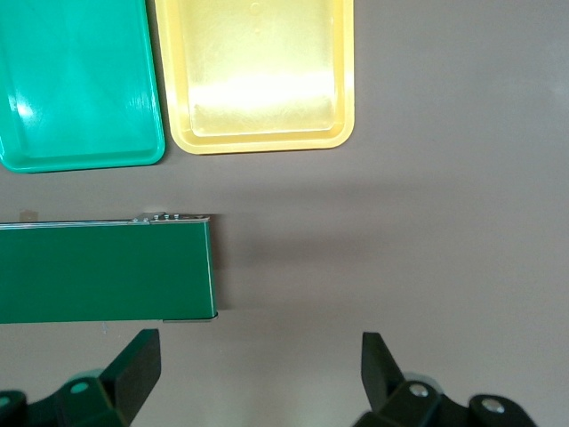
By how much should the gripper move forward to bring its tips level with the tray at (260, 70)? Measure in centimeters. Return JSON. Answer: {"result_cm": 36.6}
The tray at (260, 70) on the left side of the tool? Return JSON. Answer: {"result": true}
